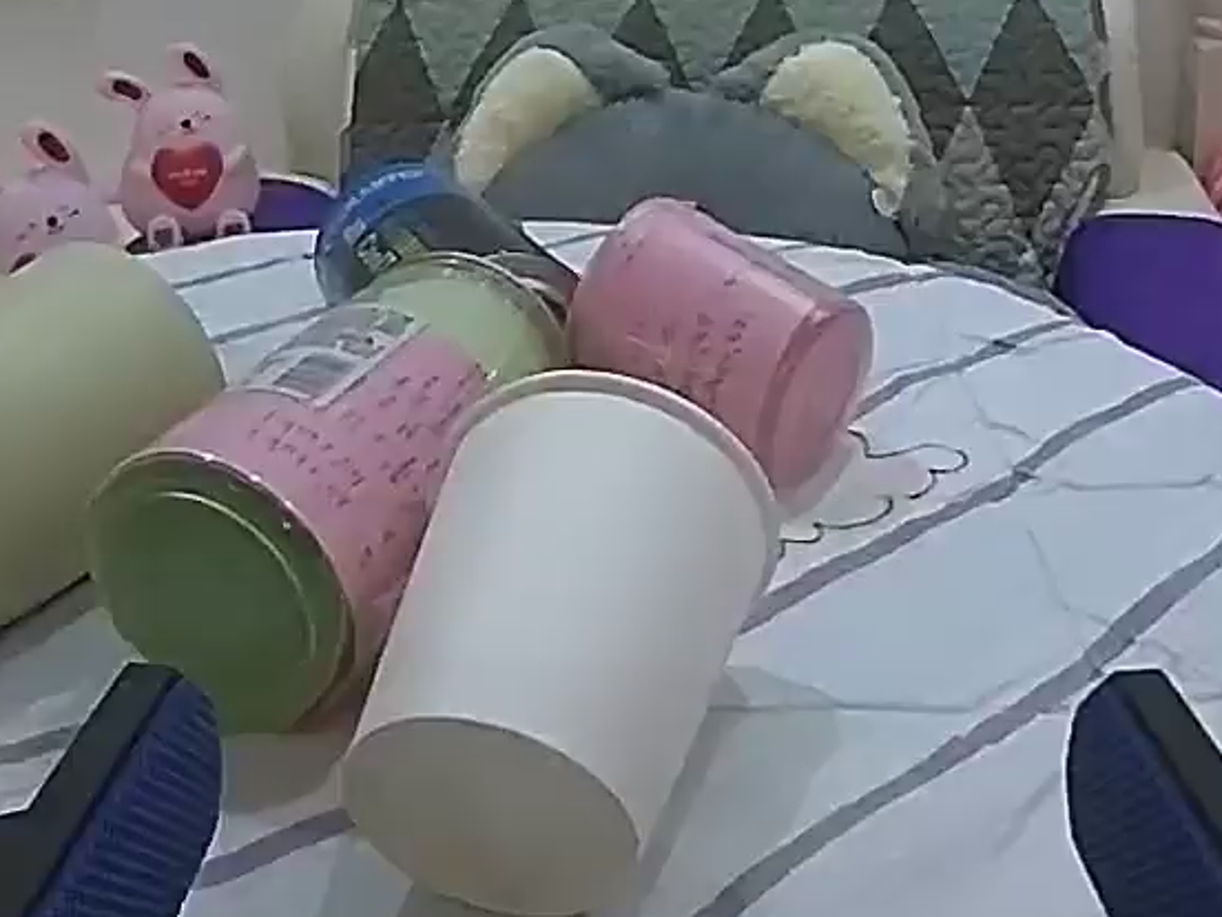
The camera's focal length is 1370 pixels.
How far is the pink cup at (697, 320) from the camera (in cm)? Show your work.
Physical size: about 8.6 cm
Endpoints: (598, 249), (850, 429)
Apparent size = sqrt((850 - 598)^2 + (429 - 249)^2) = 310 px
Distance = focal length * physical size / apparent size = 1370 * 8.6 / 310 = 38.0 cm
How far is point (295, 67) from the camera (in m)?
1.217
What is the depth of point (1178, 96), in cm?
124.2
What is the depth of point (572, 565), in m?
0.233
